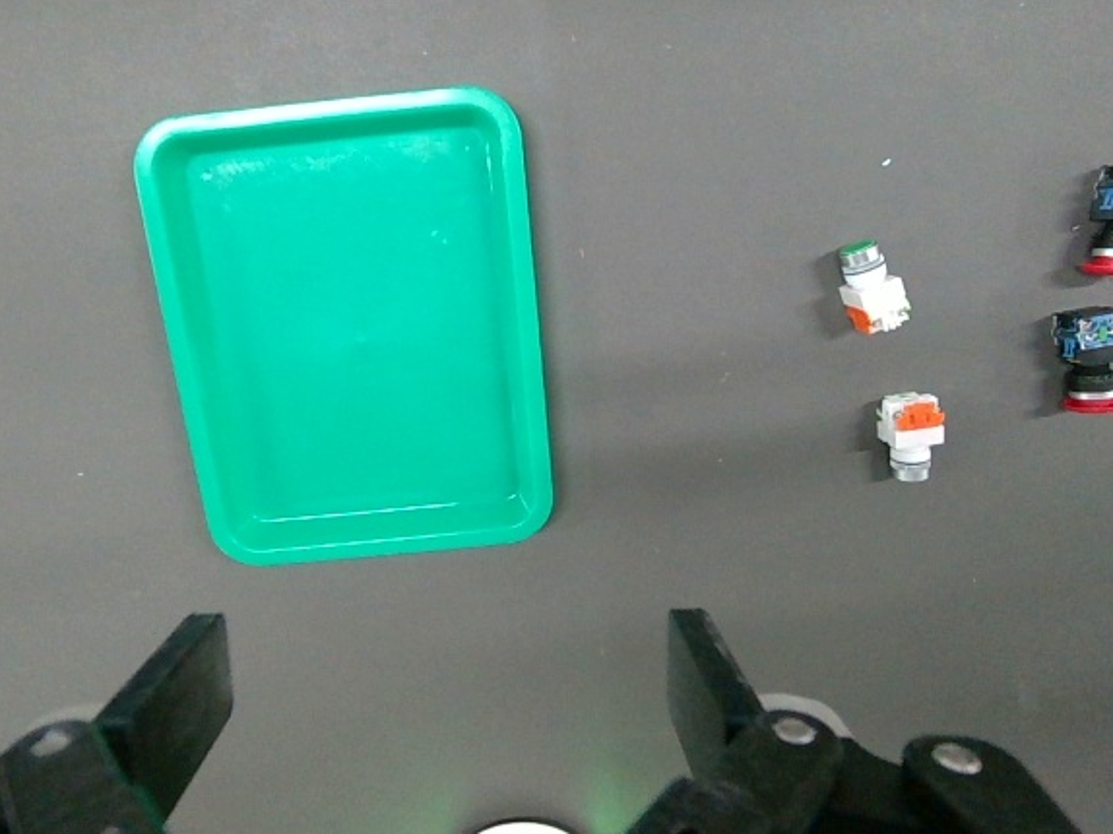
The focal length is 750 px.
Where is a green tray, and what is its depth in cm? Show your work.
Position in the image: (340, 243)
Edges: (323, 103), (369, 555)
Size in pixels = sqrt((369 - 323)^2 + (555 - 103)^2) = 454 px
Real size: about 33.2 cm
Distance = focal length * real size / size in pixels = 750 * 33.2 / 454 = 54.8 cm
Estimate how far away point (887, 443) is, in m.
0.590
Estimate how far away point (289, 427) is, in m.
0.582
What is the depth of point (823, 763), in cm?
9.8
